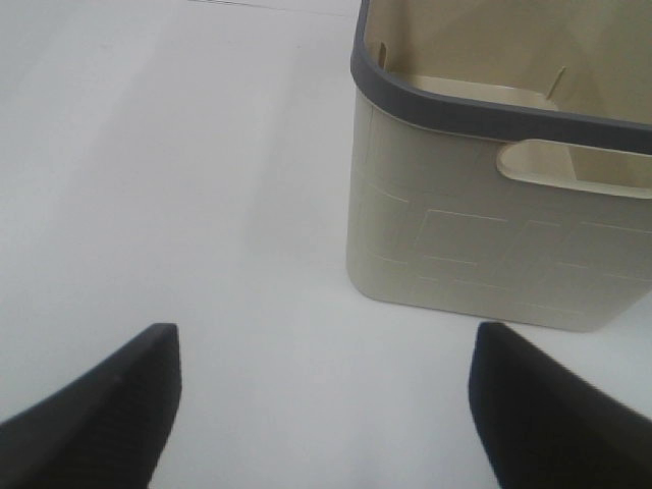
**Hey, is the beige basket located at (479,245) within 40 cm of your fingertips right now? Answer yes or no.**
yes

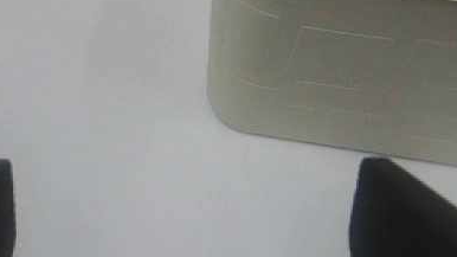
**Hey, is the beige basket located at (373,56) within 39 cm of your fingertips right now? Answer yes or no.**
yes

